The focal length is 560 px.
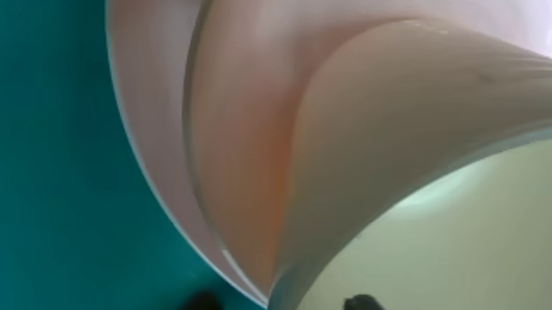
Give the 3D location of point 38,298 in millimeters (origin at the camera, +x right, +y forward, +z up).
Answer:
(-74, 177, -45)

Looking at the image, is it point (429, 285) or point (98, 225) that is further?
point (98, 225)

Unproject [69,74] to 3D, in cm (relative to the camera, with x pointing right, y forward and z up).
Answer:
(-5.5, 14.7, 2.1)

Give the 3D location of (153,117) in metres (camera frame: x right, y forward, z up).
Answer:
(-0.031, 0.142, 0.010)

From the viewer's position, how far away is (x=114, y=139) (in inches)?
6.12

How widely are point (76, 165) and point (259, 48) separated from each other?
64 mm

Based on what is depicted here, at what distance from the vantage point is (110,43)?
13.7 cm

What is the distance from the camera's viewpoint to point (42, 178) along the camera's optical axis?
0.160 meters

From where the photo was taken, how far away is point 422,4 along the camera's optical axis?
0.450 ft

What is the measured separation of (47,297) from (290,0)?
119 millimetres

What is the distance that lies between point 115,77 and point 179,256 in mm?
61

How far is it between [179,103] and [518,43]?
0.292ft

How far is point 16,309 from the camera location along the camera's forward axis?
17.8 cm

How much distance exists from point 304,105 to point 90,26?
0.059 meters

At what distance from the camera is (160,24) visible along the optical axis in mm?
135

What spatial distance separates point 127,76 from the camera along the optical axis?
13.9cm

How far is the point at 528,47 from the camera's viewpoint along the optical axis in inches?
5.61

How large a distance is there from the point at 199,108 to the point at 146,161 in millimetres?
20

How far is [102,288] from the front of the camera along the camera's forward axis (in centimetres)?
17.7

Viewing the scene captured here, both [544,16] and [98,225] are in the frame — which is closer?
[544,16]
